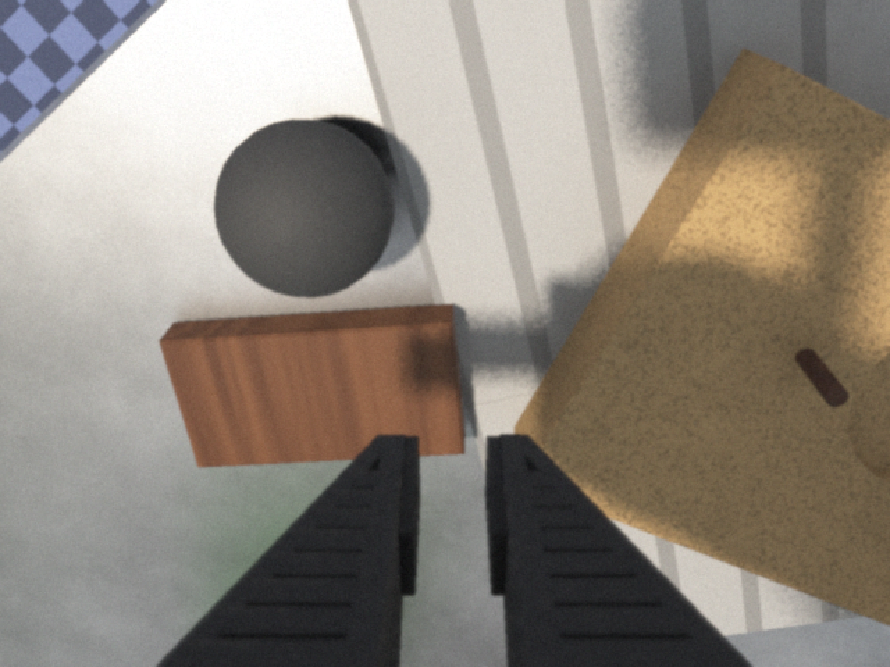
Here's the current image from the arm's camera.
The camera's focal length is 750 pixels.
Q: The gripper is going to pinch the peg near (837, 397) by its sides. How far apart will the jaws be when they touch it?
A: 0.5 centimeters
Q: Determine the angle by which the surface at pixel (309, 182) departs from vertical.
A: 53 degrees
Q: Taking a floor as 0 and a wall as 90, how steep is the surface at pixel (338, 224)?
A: 35 degrees
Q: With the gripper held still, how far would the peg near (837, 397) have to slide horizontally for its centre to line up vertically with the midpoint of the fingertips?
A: 8.3 centimeters
